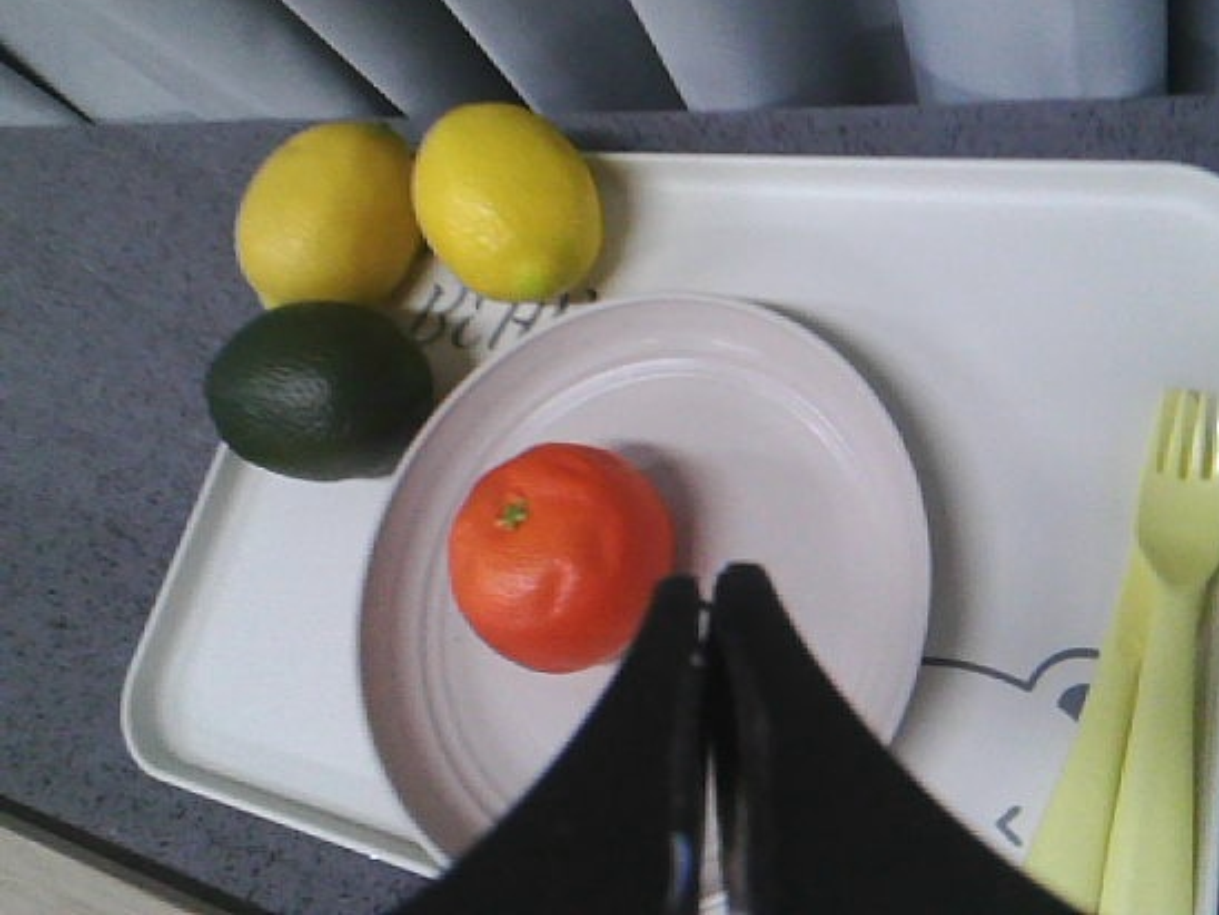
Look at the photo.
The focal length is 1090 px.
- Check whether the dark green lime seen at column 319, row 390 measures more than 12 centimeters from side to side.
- nope
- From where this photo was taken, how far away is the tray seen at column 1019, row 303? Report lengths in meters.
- The camera is 0.358 meters from the tray seen at column 1019, row 303.
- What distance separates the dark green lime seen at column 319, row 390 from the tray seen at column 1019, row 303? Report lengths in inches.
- Just about 9.3 inches.
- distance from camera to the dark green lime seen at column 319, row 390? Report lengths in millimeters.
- Depth: 374 millimeters.
